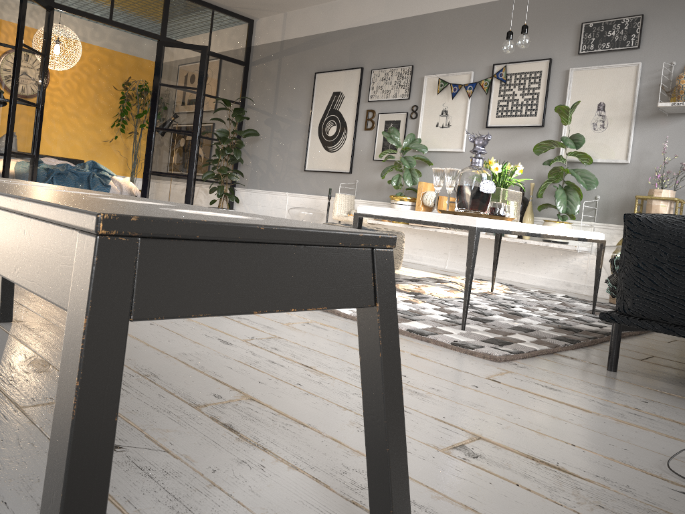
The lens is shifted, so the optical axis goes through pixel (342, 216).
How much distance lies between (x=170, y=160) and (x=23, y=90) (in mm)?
1871

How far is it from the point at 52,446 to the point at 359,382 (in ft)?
4.12

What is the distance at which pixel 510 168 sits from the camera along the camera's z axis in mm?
3365

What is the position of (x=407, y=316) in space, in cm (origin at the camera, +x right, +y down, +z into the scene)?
(30, 46, 276)

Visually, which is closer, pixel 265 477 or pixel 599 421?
pixel 265 477

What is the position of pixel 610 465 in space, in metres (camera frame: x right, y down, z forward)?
(0.57, 0.53, 1.27)

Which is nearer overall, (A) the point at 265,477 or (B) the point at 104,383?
(B) the point at 104,383

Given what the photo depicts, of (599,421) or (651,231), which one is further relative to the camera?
(651,231)

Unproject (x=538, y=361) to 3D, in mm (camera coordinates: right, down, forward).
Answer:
(726, 537, 2188)

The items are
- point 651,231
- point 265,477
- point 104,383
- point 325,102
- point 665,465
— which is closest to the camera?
point 104,383

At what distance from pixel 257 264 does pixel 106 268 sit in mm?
160

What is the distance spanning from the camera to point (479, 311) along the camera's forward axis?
3.14 m

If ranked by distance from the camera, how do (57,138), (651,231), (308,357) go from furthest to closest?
(57,138), (651,231), (308,357)

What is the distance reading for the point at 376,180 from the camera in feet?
21.6

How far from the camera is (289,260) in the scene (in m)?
0.64

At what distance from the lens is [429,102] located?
6123mm

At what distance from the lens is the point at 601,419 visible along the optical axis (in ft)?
5.23

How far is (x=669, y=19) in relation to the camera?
4586mm

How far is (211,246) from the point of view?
0.57 metres

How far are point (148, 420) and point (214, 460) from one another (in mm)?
224

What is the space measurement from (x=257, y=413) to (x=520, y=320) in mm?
2041

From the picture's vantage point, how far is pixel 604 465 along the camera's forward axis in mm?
1263

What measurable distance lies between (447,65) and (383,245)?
5608 millimetres
